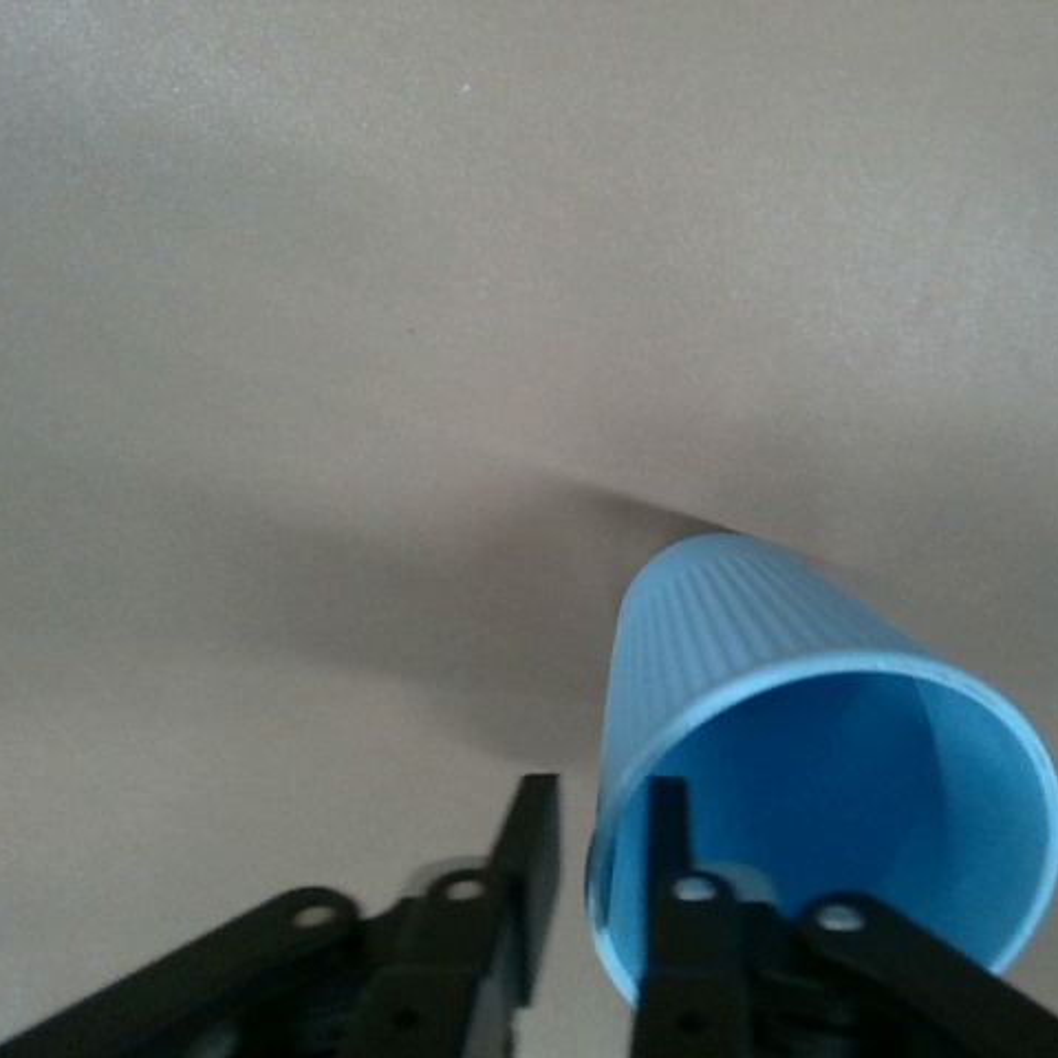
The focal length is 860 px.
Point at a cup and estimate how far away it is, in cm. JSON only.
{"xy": [847, 761], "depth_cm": 20.4}
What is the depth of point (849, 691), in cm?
21.9
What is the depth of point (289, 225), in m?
0.195
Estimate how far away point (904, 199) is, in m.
0.209
